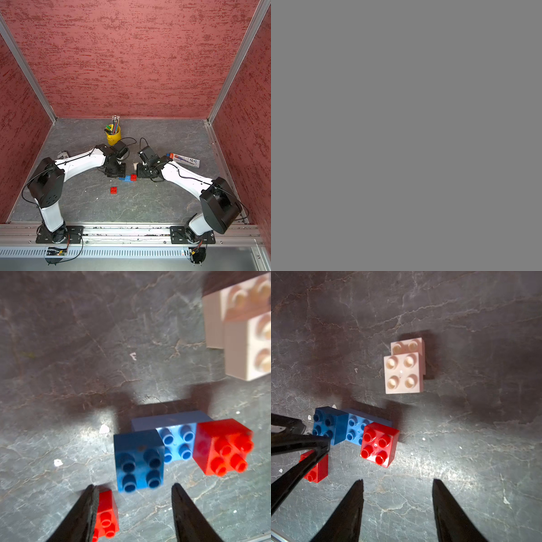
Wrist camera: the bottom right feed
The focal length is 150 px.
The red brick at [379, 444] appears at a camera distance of 14.2 centimetres.
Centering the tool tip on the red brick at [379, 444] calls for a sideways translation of 1.6 centimetres left.
